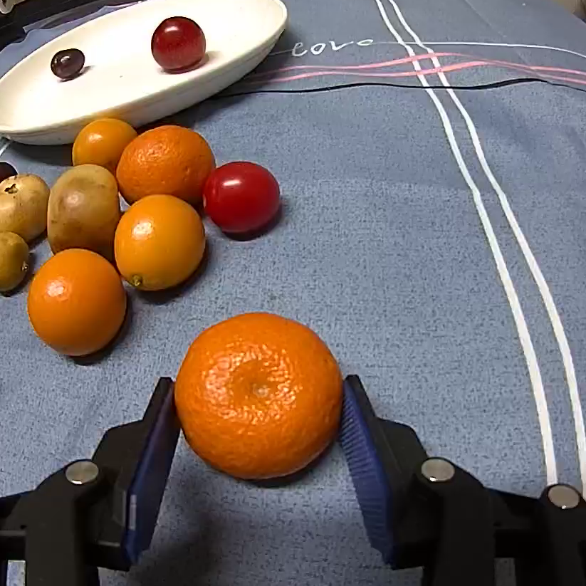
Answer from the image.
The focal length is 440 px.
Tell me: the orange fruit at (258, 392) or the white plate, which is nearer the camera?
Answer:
the orange fruit
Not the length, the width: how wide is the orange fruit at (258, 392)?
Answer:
around 4.3cm
